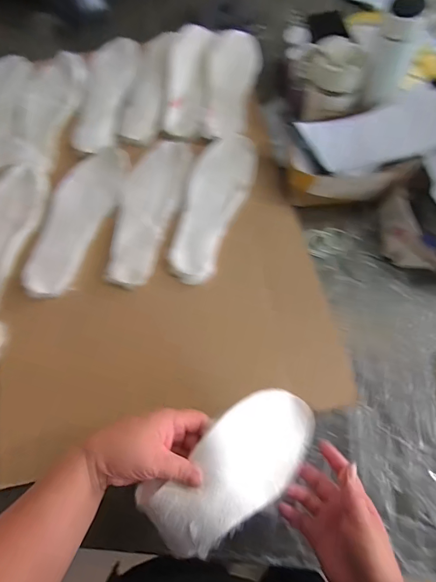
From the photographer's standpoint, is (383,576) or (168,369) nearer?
(383,576)

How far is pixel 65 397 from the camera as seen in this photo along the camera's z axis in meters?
0.51

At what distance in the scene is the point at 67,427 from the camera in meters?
0.50

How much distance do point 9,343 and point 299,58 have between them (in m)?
0.68

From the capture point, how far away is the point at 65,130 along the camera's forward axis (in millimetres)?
671

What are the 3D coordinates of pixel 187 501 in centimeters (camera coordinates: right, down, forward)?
(-3.0, 20.7, 35.7)

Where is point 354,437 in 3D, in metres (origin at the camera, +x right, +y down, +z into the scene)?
(0.184, 0.197, 0.490)

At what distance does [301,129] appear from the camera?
0.60 meters

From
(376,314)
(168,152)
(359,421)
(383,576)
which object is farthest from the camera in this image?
(168,152)

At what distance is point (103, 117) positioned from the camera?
0.68 m

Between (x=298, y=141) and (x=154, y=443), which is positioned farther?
(x=298, y=141)

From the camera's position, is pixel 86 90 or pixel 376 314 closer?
pixel 376 314

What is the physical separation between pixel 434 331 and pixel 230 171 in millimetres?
415

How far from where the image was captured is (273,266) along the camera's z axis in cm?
62.0

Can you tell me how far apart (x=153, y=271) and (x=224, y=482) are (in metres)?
0.33

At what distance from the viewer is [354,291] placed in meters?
0.58

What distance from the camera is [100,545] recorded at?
47.9 centimetres

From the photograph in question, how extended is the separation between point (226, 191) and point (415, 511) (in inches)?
20.85

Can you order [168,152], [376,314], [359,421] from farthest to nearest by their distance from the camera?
[168,152], [376,314], [359,421]

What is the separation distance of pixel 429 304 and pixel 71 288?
0.55 metres

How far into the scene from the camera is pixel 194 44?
28.37 inches

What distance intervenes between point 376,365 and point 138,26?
88.5 centimetres

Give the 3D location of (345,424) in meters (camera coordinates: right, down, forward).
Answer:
(0.173, 0.182, 0.495)
